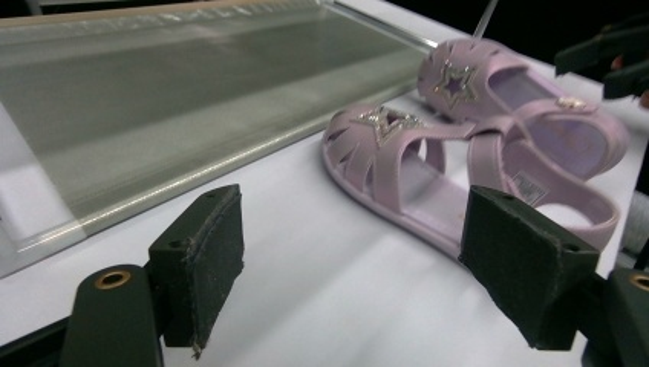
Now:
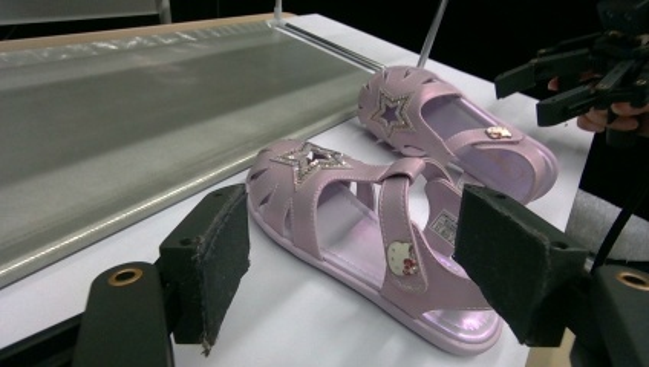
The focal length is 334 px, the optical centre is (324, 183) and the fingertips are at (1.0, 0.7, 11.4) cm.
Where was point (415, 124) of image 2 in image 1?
[481, 95]
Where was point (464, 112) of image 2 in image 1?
[530, 85]
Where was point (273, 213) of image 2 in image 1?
[354, 169]
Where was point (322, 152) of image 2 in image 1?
[400, 114]
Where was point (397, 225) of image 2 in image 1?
[487, 178]
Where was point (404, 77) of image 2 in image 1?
[470, 49]
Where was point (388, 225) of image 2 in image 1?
[477, 178]
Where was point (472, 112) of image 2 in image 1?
[538, 85]
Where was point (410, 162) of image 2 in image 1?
[500, 120]
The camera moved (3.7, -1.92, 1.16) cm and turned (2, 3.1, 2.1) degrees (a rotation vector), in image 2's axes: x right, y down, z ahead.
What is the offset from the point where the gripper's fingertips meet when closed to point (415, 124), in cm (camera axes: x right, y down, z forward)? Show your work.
Same point in image 1: (481, 95)
Lens distortion: small
Corrected for the turn = (481, 95) rotated by (-2, -3.1, -2.1) degrees = (455, 104)
Shift in x = 455 - 415 = 40 px
Pixels from centre = 455 - 324 = 131 px
Depth = (focal length * move right - pixels from centre * move ahead) / shift = (334 * 3.7 - 131 * 1.16) / 40 = (1235.8 - 151.96) / 40 = 1083.84 / 40 = 27.1 cm
Right of the camera = (x - centre x) * depth / focal length = (415 - 324) * 27.1 / 334 = 7.4 cm
Down from the camera = (y - centre y) * depth / focal length = (124 - 183) * 27.1 / 334 = -4.8 cm
From the fingertips = (right, down, depth) - fingertips = (7.4, -4.8, 27.1) - (1.0, 0.7, 11.4) = (6.4, -5.5, 15.7) cm
Between the fingers? no
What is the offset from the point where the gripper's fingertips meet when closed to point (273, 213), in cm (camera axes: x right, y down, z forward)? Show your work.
Same point in image 1: (354, 169)
Lens distortion: small
Corrected for the turn = (354, 169) rotated by (-2, -3.1, -2.1) degrees = (336, 180)
Shift in x = 336 - 273 = 63 px
Pixels from centre = 336 - 324 = 12 px
Depth = (focal length * move right - pixels from centre * move ahead) / shift = (334 * 3.7 - 12 * 1.16) / 63 = (1235.8 - 13.92) / 63 = 1221.88 / 63 = 19.4 cm
Right of the camera = (x - centre x) * depth / focal length = (273 - 324) * 19.4 / 334 = -3.0 cm
Down from the camera = (y - centre y) * depth / focal length = (213 - 183) * 19.4 / 334 = 1.7 cm
From the fingertips = (right, down, depth) - fingertips = (-3.0, 1.7, 19.4) - (1.0, 0.7, 11.4) = (-4.0, 1.0, 8.0) cm
Between the fingers? no
